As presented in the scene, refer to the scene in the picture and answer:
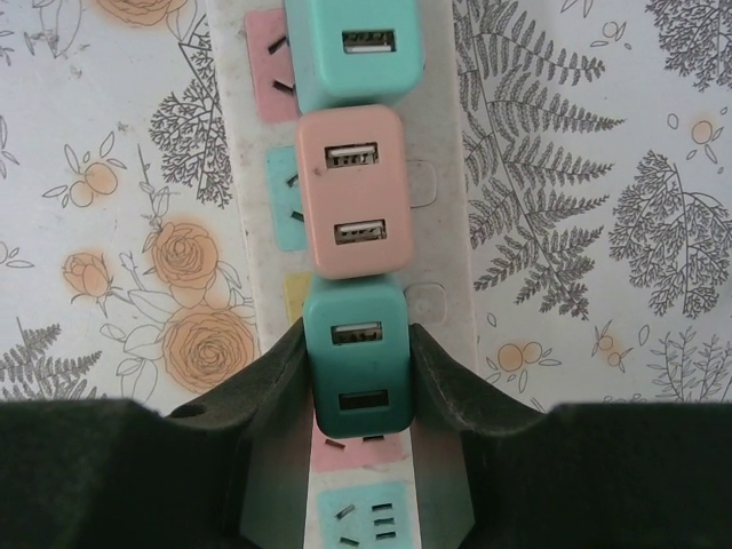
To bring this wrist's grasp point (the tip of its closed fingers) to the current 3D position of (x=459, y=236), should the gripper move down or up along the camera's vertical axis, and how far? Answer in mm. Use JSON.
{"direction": "up", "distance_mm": 31}

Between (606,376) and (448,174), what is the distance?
12.6 cm

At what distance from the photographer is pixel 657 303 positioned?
19.7cm

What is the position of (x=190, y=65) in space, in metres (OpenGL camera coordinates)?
(-0.067, 0.078, -0.168)

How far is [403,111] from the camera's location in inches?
5.57

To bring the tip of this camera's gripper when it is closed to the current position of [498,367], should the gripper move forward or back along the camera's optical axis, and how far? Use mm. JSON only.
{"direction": "forward", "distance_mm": 48}

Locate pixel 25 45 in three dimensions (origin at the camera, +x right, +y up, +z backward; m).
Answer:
(-0.126, 0.084, -0.164)

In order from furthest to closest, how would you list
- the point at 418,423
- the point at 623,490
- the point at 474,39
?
the point at 474,39 → the point at 418,423 → the point at 623,490

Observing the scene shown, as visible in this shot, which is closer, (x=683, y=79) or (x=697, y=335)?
(x=683, y=79)

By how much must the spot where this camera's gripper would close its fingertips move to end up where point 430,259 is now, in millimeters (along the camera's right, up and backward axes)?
(23, 24, -2)

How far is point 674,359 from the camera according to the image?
0.202m

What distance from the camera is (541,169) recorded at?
0.183m

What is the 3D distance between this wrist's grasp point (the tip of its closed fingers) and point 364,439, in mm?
44

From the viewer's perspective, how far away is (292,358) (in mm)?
106

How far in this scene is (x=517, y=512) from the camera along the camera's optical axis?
3.9cm

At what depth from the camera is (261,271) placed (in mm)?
151

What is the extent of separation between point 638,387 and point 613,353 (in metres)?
0.021

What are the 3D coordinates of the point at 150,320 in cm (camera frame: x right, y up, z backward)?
(-9.0, -2.0, -18.5)

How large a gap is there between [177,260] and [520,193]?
142 mm

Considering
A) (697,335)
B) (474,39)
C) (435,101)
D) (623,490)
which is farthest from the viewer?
(697,335)

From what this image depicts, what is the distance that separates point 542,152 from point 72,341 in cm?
20.8

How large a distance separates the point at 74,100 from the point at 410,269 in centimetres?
14.1

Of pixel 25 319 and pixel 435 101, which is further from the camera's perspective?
pixel 25 319

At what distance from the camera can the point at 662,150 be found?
0.185 metres

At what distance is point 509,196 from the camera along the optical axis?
0.184 metres

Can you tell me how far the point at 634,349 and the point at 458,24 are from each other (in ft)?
0.517

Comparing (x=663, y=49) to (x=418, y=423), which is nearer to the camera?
(x=418, y=423)
